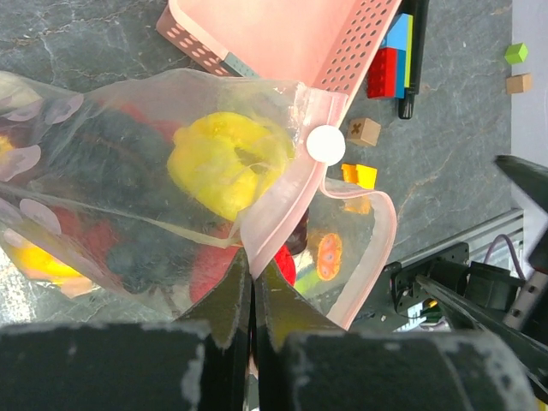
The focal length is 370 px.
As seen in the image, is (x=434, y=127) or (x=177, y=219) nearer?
(x=177, y=219)

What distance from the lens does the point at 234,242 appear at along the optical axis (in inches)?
6.03

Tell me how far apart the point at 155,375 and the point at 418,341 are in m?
0.02

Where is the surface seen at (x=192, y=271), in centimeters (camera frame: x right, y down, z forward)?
(-3.8, 3.0, 17.0)

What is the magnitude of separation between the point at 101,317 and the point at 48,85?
0.761 ft

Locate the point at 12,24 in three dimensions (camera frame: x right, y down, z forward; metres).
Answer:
(-0.225, -0.156, 0.307)

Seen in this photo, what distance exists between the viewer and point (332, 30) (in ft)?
1.58

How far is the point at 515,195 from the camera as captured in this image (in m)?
0.79

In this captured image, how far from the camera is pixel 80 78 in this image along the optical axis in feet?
1.11

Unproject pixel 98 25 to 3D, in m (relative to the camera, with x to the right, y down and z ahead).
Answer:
(-0.167, -0.170, 0.342)

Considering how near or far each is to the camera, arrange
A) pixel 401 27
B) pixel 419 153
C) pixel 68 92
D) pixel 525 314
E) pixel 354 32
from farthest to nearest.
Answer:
1. pixel 419 153
2. pixel 401 27
3. pixel 354 32
4. pixel 68 92
5. pixel 525 314

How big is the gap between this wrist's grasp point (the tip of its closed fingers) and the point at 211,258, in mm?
24

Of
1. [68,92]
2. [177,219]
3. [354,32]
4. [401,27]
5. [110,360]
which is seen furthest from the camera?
[401,27]

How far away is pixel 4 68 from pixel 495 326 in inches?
16.38

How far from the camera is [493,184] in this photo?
0.73m

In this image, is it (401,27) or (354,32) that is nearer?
(354,32)

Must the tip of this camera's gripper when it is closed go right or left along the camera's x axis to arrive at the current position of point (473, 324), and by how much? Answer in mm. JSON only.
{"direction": "right", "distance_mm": 126}

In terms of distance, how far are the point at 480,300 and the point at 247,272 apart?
54.0 centimetres

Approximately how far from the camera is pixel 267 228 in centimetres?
13.8

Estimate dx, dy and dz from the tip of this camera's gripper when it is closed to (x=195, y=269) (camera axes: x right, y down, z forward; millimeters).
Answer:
(-28, 10, 20)

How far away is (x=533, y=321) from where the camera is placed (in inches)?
10.09

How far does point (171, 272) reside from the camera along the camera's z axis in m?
0.18

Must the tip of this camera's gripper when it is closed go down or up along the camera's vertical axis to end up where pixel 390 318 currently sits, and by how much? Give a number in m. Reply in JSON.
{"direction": "down", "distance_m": 0.168}

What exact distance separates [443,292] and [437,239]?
475 mm

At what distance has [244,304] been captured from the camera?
0.09 metres

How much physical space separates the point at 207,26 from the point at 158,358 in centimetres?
42.0

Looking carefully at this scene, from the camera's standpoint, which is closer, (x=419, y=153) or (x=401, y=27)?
(x=401, y=27)
